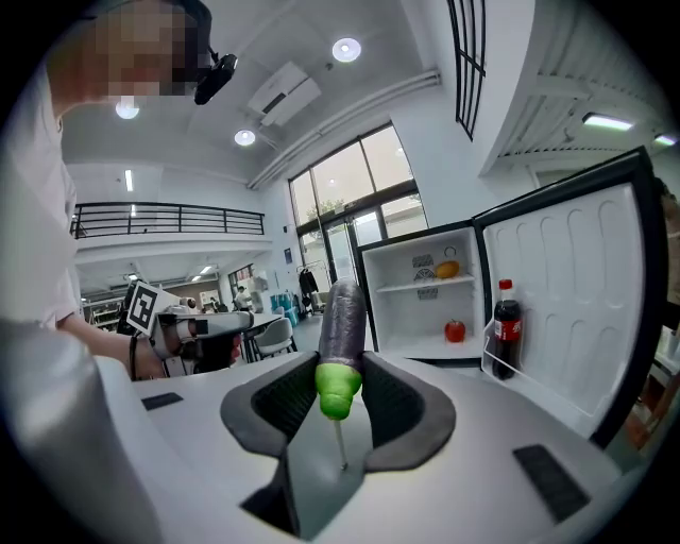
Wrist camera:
**Question:** depth from camera for the eggplant at (342, 315)
A. 22 centimeters
B. 97 centimeters
C. 11 centimeters
D. 46 centimeters
**Answer:** C

**Question:** I want the one farther from the camera, the open fridge at (409, 320) or pixel (376, 124).
A. the open fridge at (409, 320)
B. pixel (376, 124)
**Answer:** B

**Question:** Work out whether pixel (338, 207) or pixel (384, 170) is the more distant one.
A. pixel (338, 207)
B. pixel (384, 170)
**Answer:** A

**Question:** How far into the scene is pixel (277, 158), counting from the camera?
A. 80 centimeters
B. 173 centimeters
C. 373 centimeters
D. 37 centimeters
**Answer:** C

**Question:** What is the distance between the eggplant at (342, 315) and the open fridge at (409, 320), measured point to point?
A. 71 centimeters
B. 116 centimeters
**Answer:** A

